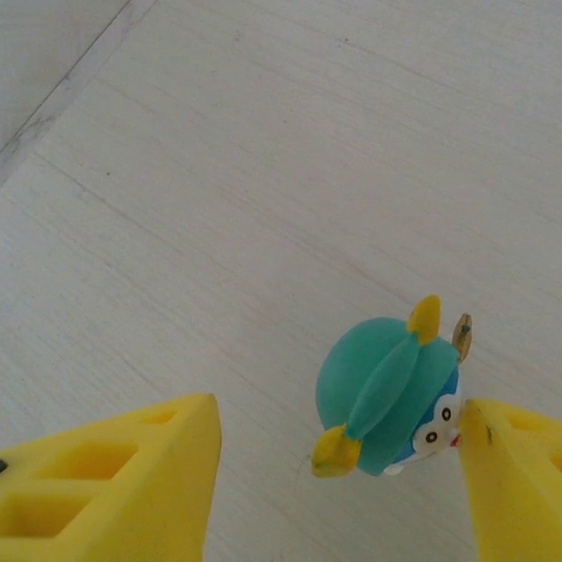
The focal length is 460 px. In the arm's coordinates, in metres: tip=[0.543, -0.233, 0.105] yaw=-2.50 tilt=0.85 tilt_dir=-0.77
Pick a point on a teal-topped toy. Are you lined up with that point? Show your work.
Teal-topped toy: at (391, 392)
Spot straight below the gripper: (341, 421)
Gap right in the image ≈ 0.012 m
Gap up in the image ≈ 0.005 m
Image right, in the arm's axes = (cos(yaw), sin(yaw)) = (cos(-2.50), sin(-2.50)) = (-0.801, -0.598)
Image up, in the arm's axes = (-sin(yaw), cos(yaw)) = (0.598, -0.801)
Move = gap right × image right + gap up × image up = 0.012 × (-0.801, -0.598) + 0.005 × (0.598, -0.801) = (-0.007, -0.011) m
New position = tip + move = (0.543, -0.233) + (-0.007, -0.011) = (0.536, -0.244) m
Length of the move = √((-0.007)² + (-0.011)²) = 0.013 m
Lined up (within 0.02 m)? 0.013 < 0.02, so yes
